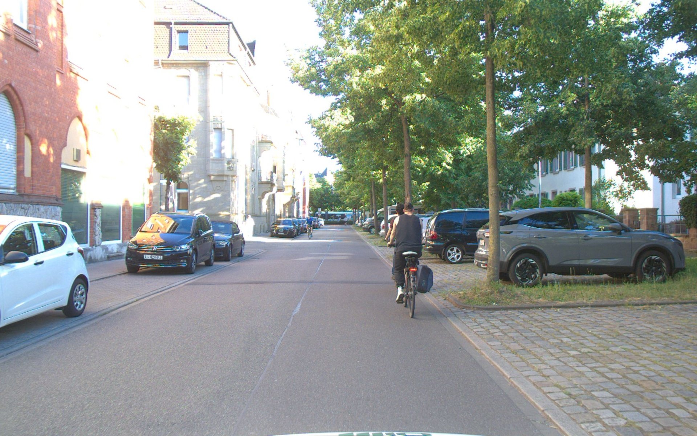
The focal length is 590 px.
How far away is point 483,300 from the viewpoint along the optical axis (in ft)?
32.3

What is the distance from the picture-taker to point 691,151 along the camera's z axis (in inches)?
666

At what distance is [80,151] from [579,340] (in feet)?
51.0

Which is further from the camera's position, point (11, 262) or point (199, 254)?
point (199, 254)

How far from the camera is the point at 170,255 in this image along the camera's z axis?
15.6 metres

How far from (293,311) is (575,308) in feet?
14.6

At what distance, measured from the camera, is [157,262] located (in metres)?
15.7

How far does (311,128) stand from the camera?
22762 mm

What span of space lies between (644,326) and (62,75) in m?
15.8

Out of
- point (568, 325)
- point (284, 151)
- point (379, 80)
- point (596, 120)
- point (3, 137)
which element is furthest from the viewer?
point (284, 151)

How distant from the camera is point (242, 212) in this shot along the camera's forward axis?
46.3 metres

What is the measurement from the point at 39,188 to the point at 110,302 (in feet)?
18.9

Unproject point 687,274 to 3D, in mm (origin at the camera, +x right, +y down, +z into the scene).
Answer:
(7040, 1217, 12386)

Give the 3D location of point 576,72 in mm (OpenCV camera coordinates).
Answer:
(4044, -2448, 10649)

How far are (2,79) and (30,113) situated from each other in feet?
4.20

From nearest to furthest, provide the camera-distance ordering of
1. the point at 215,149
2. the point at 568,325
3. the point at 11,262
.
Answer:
the point at 11,262 → the point at 568,325 → the point at 215,149

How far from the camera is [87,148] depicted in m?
18.1

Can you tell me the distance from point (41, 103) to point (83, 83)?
3.17m

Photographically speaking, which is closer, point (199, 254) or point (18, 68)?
point (18, 68)

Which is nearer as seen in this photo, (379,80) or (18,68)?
(379,80)

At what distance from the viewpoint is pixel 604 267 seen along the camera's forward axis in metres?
12.3

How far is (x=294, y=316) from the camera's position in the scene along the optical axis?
29.2 ft

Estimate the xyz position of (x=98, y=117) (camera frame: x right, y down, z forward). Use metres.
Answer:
(-8.32, -3.01, 19.06)
